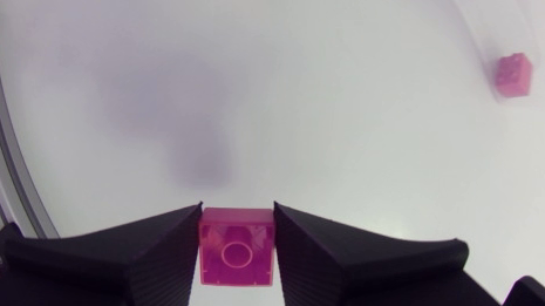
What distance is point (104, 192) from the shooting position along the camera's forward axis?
6.67 inches

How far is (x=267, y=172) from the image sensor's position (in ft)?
0.561

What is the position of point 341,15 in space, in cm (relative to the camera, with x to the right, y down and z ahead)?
(5.1, -9.5, 16.5)

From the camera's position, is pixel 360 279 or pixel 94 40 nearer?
pixel 360 279

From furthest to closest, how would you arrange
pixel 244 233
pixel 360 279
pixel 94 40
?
pixel 94 40 > pixel 244 233 > pixel 360 279

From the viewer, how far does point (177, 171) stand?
17.0cm

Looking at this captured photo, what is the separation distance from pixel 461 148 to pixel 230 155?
178 millimetres

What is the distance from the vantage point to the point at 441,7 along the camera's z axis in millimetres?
166

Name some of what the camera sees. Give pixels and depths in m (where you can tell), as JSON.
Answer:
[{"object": "magenta brick", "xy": [237, 251], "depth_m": 0.097}, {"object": "single pink brick", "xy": [515, 74]}]

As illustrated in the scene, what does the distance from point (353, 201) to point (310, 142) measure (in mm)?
50

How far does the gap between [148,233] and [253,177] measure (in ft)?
0.375

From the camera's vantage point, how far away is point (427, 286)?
4.3 cm

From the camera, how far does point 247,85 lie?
16.7 cm

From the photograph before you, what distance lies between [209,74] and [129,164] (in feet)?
0.278

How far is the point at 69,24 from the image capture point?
6.24 inches

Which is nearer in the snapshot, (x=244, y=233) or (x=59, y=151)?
(x=244, y=233)

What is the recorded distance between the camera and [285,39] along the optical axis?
0.166 meters

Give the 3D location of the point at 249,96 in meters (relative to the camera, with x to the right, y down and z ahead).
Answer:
(-0.015, -0.036, 0.168)
